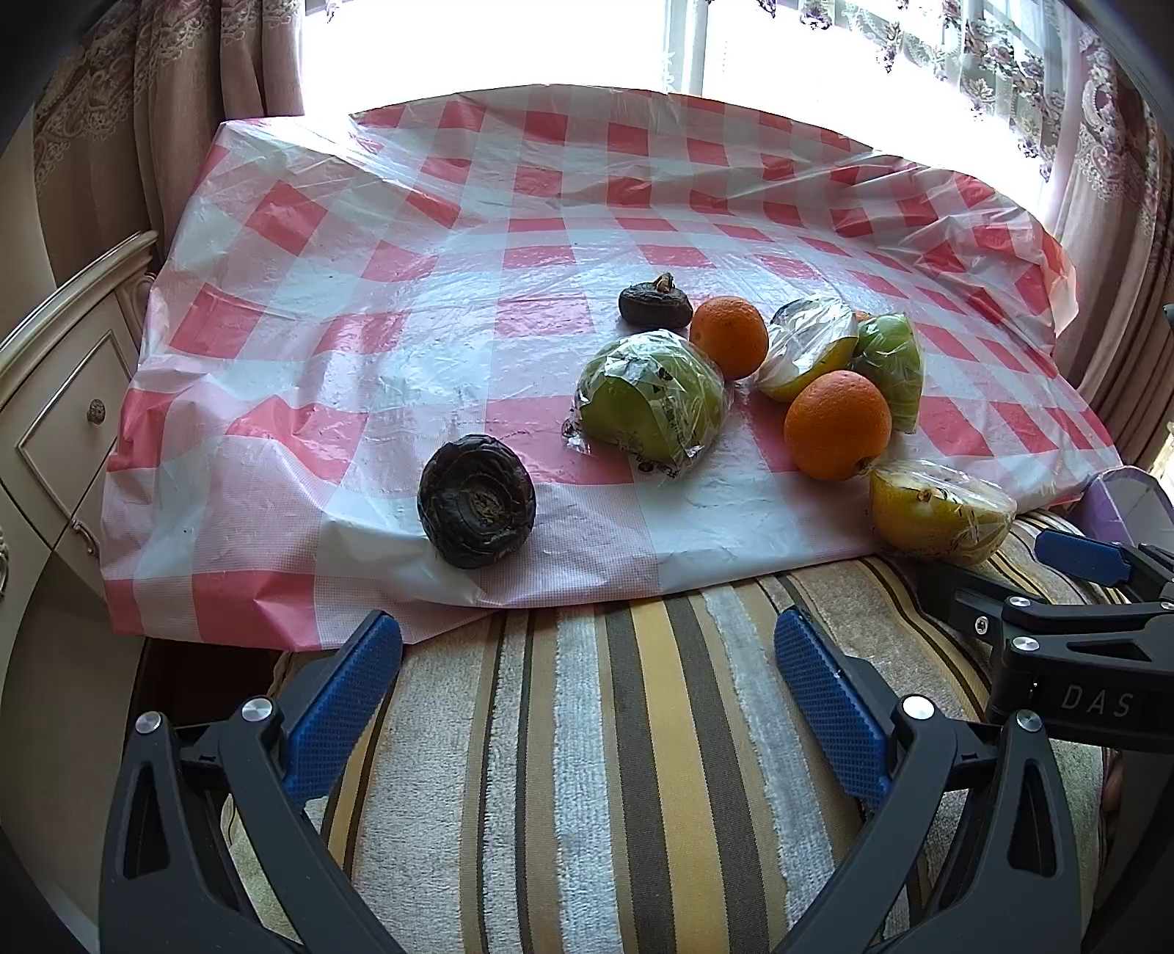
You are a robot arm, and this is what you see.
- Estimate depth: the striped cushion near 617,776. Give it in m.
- About 0.085 m.
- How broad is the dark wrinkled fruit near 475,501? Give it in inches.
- About 1.4 in.
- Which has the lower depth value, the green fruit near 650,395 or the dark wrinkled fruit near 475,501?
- The dark wrinkled fruit.
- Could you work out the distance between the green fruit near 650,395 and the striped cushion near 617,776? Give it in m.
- About 0.118 m.
